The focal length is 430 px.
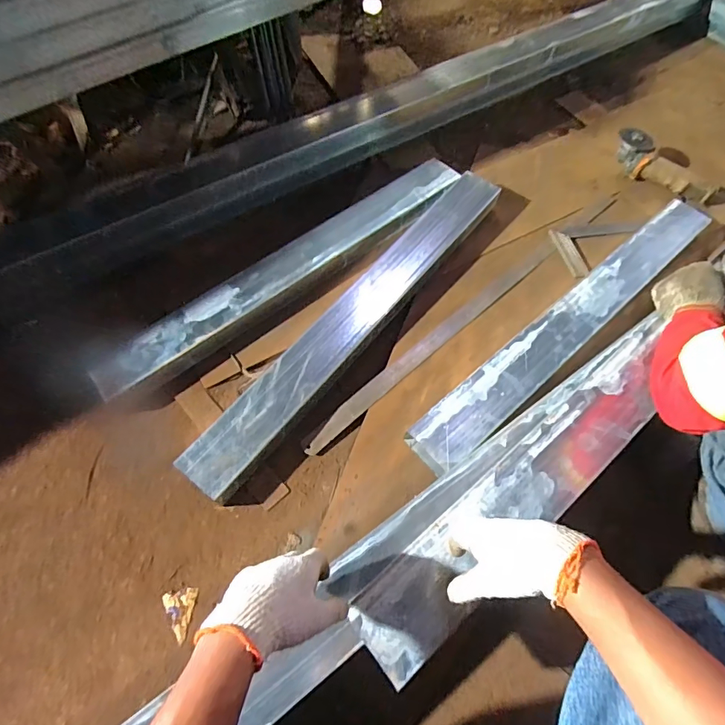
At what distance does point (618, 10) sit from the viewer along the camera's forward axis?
1.386 meters

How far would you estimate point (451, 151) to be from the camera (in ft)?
4.086

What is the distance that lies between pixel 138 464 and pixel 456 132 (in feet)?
3.966

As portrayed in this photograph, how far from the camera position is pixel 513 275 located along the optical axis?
1000mm

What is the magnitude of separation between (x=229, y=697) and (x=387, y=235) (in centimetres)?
89.1

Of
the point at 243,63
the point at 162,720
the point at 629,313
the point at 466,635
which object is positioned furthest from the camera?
the point at 243,63

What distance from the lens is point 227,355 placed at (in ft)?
2.822

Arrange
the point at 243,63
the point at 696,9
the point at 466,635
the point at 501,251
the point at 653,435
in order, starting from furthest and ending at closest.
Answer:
the point at 696,9 > the point at 243,63 > the point at 501,251 > the point at 653,435 > the point at 466,635

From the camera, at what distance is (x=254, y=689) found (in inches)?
19.41

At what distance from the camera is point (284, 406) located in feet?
2.544

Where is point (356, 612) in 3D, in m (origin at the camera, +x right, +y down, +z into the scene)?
(-0.006, 0.291, 0.503)

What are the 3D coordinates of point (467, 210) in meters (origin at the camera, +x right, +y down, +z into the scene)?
(0.247, -0.357, 1.018)

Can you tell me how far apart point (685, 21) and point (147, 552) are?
2285mm

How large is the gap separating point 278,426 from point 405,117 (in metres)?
0.884

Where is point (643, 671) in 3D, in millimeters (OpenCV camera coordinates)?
(206, 227, 318)

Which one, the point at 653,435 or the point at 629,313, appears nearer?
the point at 653,435

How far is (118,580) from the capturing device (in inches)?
26.97

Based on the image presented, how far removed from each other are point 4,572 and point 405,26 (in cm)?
185.1

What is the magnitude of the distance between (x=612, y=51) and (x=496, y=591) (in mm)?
1724

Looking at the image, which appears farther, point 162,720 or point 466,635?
point 466,635

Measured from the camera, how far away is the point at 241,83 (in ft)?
3.858

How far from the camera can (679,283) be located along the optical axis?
698mm
